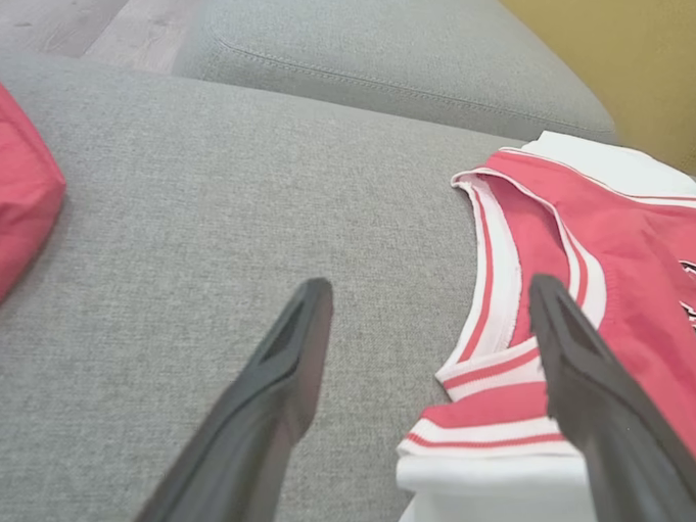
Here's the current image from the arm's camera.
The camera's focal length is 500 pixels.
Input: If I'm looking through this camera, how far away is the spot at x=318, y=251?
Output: 227 mm
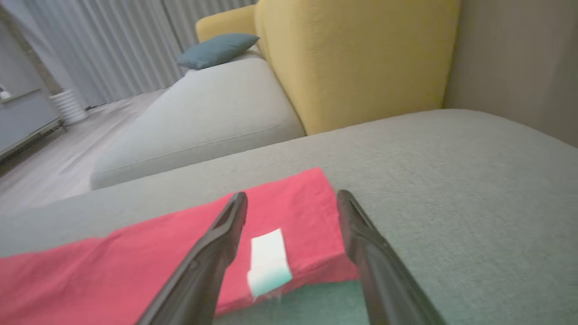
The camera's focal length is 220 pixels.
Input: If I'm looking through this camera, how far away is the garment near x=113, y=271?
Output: 177 mm
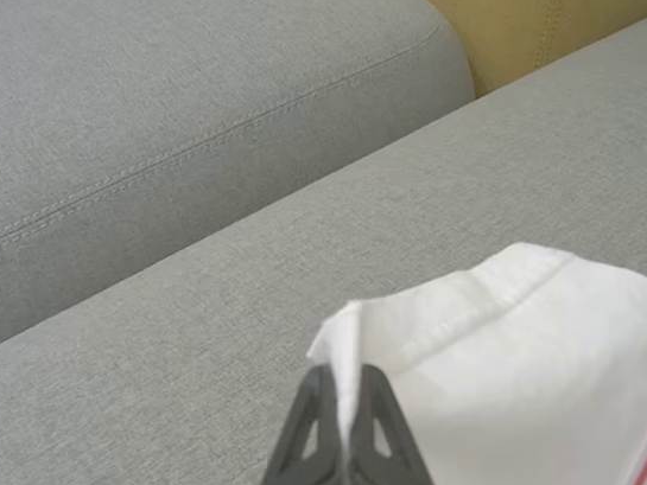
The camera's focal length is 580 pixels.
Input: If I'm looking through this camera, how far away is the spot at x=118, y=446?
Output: 221 mm
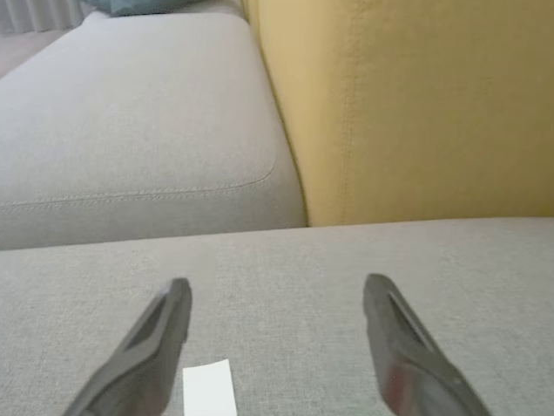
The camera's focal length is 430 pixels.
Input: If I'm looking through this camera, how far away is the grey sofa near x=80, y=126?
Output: 587 mm
